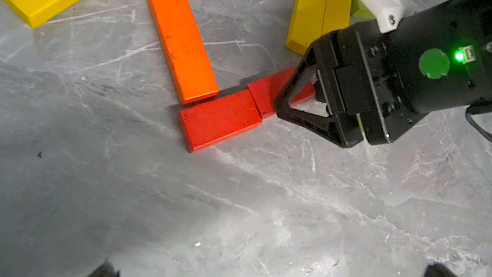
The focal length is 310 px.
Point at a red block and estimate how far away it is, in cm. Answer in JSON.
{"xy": [225, 117], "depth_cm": 24.1}
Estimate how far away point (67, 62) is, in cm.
22.1
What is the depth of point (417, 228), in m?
0.304
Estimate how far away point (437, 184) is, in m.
0.333
